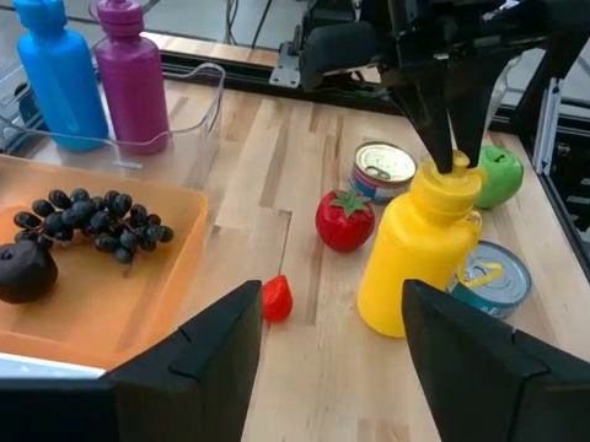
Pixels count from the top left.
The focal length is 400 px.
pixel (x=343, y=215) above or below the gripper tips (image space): above
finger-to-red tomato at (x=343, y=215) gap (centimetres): 31.7
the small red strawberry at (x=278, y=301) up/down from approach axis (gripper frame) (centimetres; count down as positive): 13.7
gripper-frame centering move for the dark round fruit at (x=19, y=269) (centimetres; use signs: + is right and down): [-25.5, 9.8]
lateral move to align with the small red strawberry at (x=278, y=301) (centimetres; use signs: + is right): -3.1
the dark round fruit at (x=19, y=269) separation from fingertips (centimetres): 34.5
